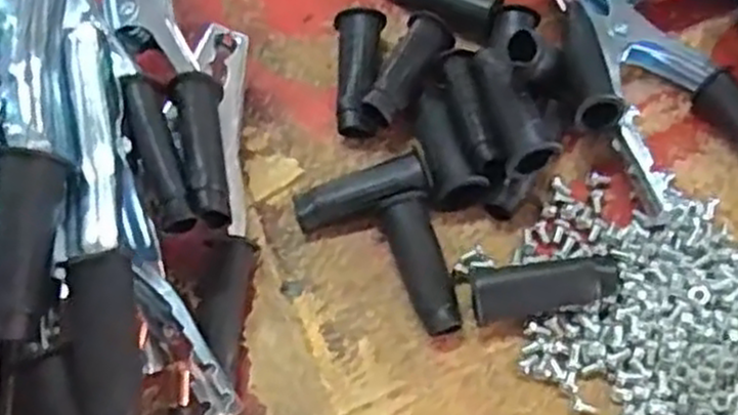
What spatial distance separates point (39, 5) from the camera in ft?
0.893

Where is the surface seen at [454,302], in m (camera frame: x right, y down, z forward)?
(0.036, 0.040, 0.331)

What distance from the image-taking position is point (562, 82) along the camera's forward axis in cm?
35.4

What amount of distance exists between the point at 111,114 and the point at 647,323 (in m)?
0.230

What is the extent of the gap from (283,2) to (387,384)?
0.205 m

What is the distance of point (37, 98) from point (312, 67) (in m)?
0.157

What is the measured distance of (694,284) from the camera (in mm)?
337

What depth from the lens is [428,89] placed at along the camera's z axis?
375mm

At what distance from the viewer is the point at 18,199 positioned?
0.816 feet

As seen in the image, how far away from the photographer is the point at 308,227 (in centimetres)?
34.9

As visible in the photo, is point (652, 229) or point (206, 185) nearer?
point (206, 185)

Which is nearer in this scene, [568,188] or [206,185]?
[206,185]

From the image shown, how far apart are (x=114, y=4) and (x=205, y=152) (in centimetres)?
9.6

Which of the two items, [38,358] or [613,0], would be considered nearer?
[38,358]

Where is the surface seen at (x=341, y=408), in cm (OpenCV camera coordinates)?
(-1.2, 8.3, 32.3)

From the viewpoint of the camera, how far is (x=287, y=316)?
0.338 meters

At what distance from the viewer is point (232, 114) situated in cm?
34.6

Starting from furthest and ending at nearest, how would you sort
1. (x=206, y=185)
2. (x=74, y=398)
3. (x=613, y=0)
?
(x=613, y=0) > (x=206, y=185) > (x=74, y=398)

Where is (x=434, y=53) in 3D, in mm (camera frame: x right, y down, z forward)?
(31, -73, 379)

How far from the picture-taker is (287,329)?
1.100 ft

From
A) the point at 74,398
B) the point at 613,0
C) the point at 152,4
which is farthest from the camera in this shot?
the point at 613,0

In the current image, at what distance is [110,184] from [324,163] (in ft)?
0.392

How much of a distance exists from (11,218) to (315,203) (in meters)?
0.134
